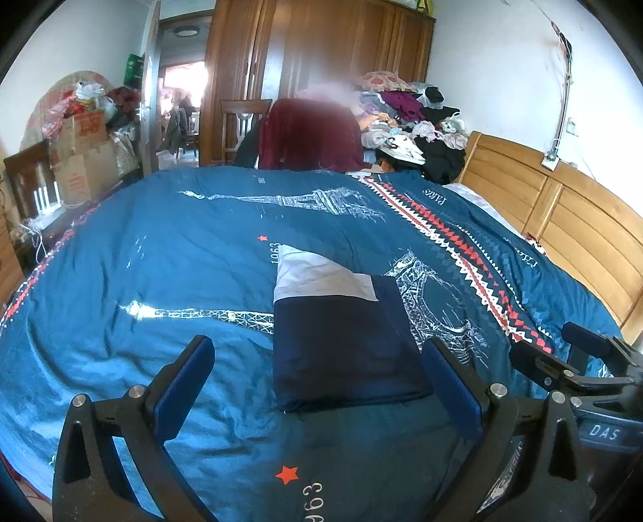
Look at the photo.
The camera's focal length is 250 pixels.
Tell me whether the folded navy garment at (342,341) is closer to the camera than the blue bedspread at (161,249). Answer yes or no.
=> yes
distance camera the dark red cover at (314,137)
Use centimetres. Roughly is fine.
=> 141 centimetres
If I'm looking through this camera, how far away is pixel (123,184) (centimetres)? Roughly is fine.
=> 143 centimetres
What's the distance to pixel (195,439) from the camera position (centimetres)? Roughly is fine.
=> 24 centimetres
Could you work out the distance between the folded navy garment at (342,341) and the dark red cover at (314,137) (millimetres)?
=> 1392 millimetres
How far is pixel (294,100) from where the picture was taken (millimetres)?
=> 1304 millimetres
